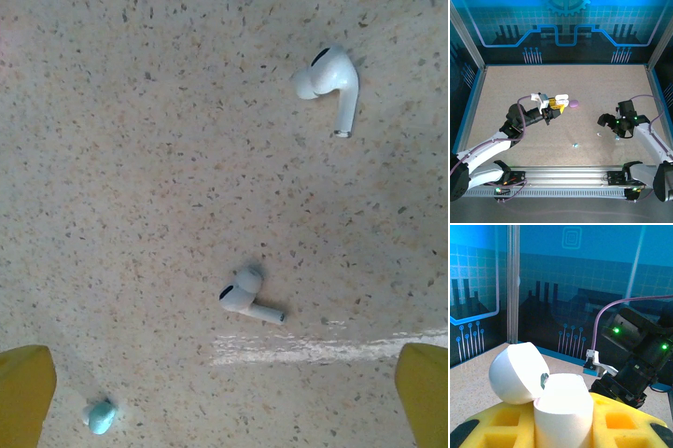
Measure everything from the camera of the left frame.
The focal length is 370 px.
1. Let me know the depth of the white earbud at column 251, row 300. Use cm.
17.0 centimeters.
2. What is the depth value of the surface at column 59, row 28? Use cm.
19.8 centimeters.
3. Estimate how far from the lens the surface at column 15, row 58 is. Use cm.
21.7 centimeters.
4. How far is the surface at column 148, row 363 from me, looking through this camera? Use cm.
21.7 centimeters.
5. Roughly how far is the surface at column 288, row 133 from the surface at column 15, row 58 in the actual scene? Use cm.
17.6 centimeters.
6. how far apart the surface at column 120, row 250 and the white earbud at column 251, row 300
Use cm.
8.6 centimeters.
